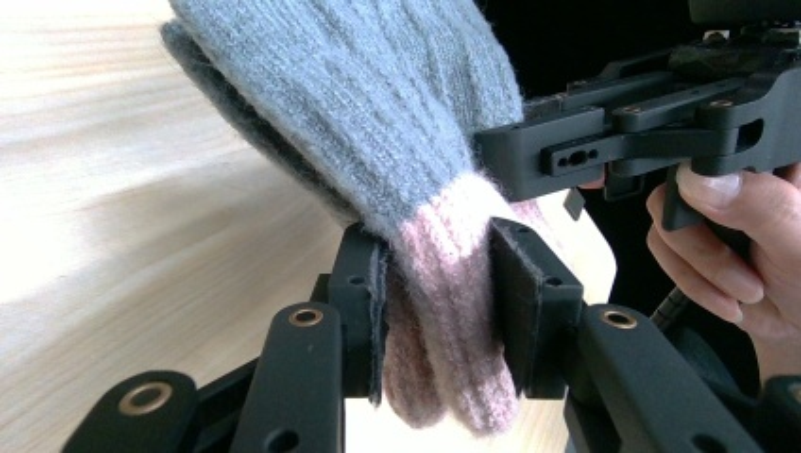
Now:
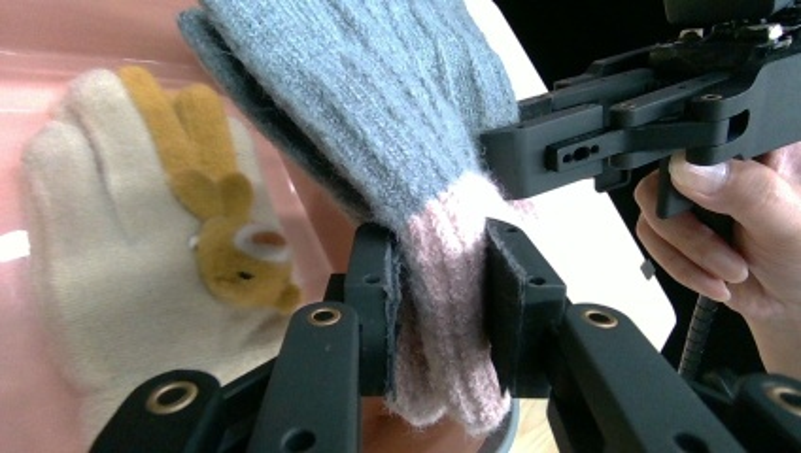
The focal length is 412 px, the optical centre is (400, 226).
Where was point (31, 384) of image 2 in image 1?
out of view
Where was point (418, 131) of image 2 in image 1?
moved
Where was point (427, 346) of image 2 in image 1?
moved
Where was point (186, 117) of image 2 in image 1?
out of view
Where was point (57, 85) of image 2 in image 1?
out of view
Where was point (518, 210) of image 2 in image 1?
moved
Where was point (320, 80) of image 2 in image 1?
moved
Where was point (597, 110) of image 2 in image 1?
moved
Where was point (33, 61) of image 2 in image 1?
out of view
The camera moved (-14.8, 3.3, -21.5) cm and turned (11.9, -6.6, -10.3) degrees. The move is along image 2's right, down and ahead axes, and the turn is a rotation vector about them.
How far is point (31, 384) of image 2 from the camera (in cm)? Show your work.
Match in image 1: out of view, so can't triangulate
Depth ≈ 15.3 cm
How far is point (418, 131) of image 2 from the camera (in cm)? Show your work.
Match in image 1: it moved, so can't triangulate
Depth ≈ 10.1 cm
